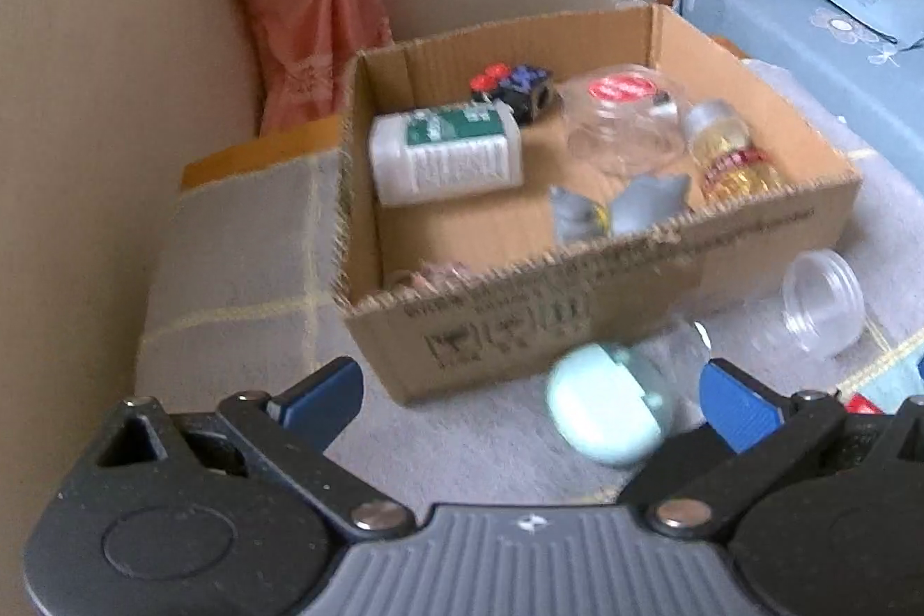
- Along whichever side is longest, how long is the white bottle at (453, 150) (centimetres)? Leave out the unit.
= 8
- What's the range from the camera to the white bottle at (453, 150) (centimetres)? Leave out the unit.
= 28
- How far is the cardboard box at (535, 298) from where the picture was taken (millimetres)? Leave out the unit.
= 205
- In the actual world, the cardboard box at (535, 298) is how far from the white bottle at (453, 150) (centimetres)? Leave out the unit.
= 11
